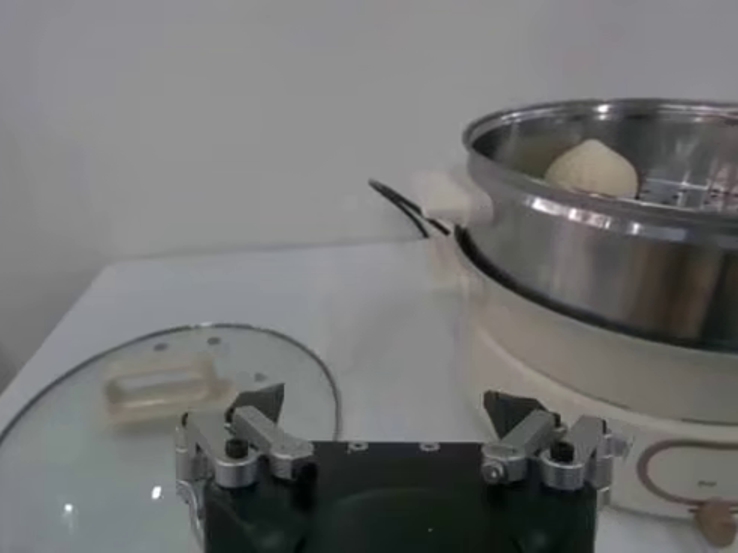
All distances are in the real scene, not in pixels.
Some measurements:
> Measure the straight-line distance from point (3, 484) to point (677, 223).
approx. 47.9 cm
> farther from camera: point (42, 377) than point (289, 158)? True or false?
false
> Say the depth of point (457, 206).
approx. 32.9 cm
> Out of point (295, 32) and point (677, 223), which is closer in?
point (677, 223)
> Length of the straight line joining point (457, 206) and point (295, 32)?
approx. 37.3 cm
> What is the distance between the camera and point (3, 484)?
approx. 36.3 cm
